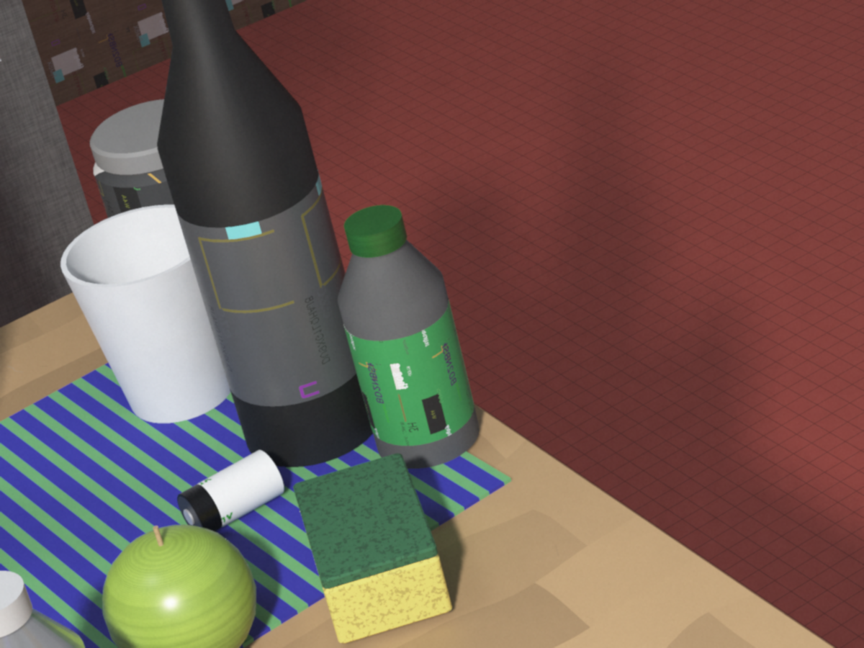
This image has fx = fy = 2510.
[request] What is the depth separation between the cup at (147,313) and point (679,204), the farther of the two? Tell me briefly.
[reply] From the viewpoint, point (679,204) is farther than the cup at (147,313) by approximately 1.98m.
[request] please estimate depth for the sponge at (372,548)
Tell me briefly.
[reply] The range from the camera to the sponge at (372,548) is 1.19m.
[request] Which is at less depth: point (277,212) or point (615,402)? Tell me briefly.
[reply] Of point (277,212) and point (615,402), the lower depth value goes to point (277,212).
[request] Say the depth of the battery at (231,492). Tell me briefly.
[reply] Relative to the camera, the battery at (231,492) sits at a depth of 1.29m.
